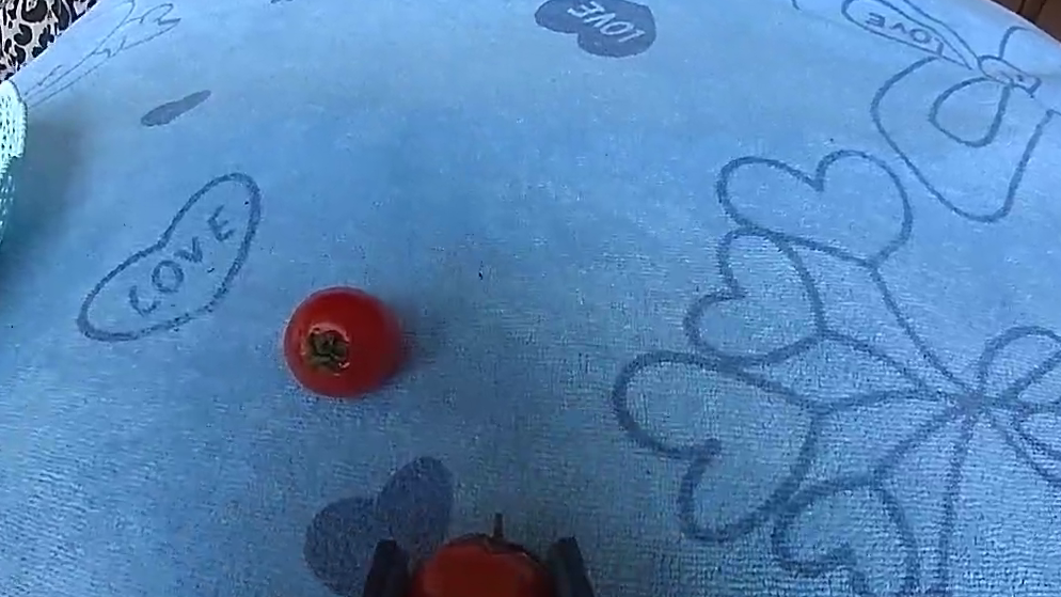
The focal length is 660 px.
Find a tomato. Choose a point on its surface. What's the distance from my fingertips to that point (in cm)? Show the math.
Where the fingertips would meet: at (481, 572), depth ≈ 12.9 cm
Tomato: at (343, 335), depth ≈ 15.3 cm
Ahead = object depth - fingertip depth = 15.3 - 12.9 = 2.4 cm
Right of the fingertips ≈ -3.2 cm
Down from the fingertips ≈ -4.9 cm
Straight-line distance = √(ahead² + right² + down²) = √(2.4² + (-3.2)² + (-4.9)²) = 6.3 cm
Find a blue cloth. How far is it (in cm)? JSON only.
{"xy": [793, 286], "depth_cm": 17.6}
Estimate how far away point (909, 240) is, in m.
0.184
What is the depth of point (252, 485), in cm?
15.2
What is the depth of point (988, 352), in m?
0.155
